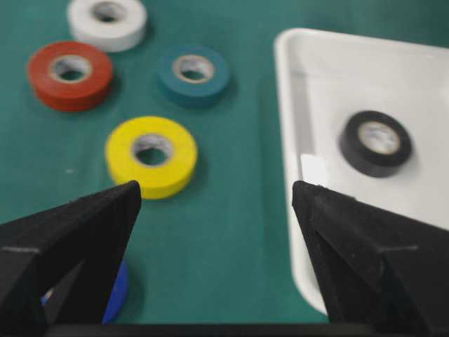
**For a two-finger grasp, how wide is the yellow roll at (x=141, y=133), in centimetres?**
7.4 cm

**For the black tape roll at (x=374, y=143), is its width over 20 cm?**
no

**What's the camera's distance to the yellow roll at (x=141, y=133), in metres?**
0.389 m

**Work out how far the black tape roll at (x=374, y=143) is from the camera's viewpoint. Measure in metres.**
0.436 m

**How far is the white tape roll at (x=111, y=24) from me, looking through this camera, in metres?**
0.456 m

